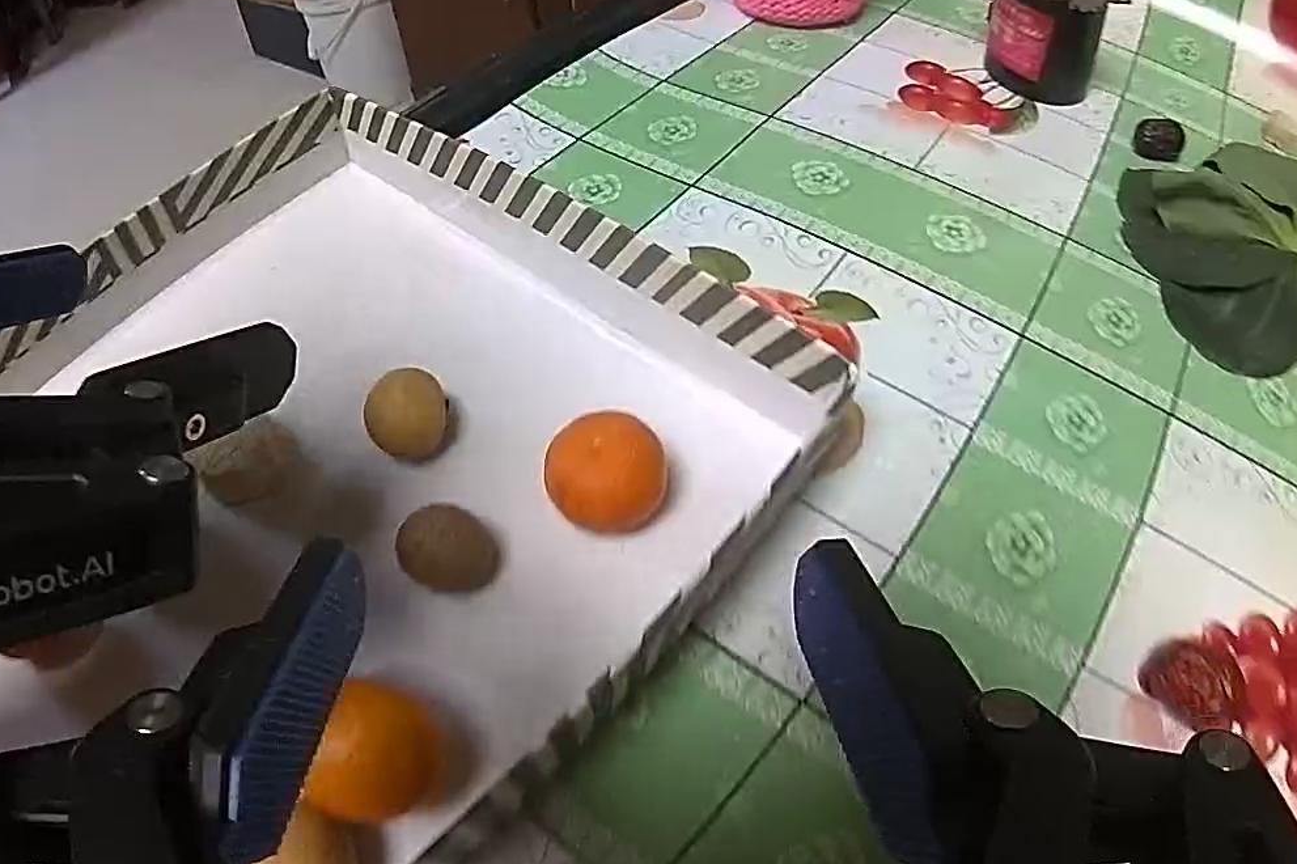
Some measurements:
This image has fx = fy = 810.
What's the minimum gripper opening that fits around the brown fruit located at (448,549)? Measure in cm.
2.5cm
What width must the gripper clear to close on the orange located at (607,471)? Measure in cm.
3.0cm
